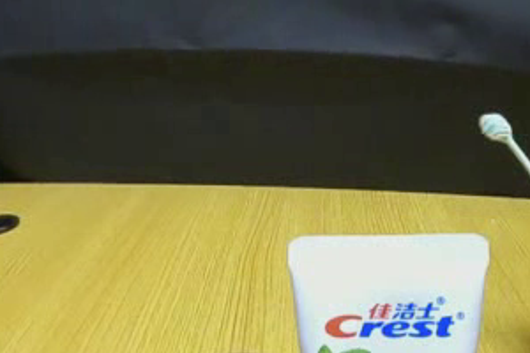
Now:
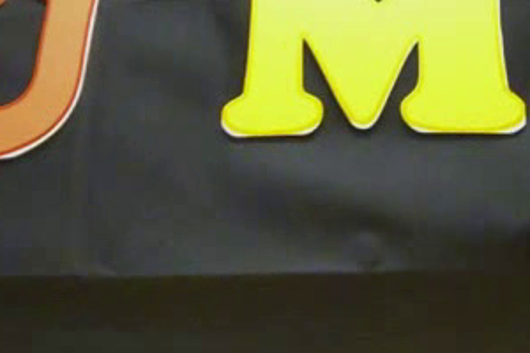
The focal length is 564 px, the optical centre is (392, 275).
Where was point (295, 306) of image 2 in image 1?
[367, 92]
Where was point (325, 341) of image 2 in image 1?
[391, 129]
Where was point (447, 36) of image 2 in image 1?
out of view
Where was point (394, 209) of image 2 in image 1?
[473, 13]
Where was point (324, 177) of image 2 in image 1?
out of view
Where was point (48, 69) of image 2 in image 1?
out of view
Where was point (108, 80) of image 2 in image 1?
out of view
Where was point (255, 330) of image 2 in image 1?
[325, 113]
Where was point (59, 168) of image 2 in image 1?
out of view
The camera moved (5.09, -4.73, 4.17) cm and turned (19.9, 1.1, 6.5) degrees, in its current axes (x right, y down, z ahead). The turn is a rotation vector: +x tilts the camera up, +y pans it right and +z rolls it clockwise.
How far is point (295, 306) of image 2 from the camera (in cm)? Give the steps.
Match in image 1: (367, 92)
Lens distortion: too large to triangulate
Depth ≈ 60.3 cm
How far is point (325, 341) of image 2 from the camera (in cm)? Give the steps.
Match in image 1: (391, 129)
Lens distortion: too large to triangulate
Depth ≈ 61.5 cm
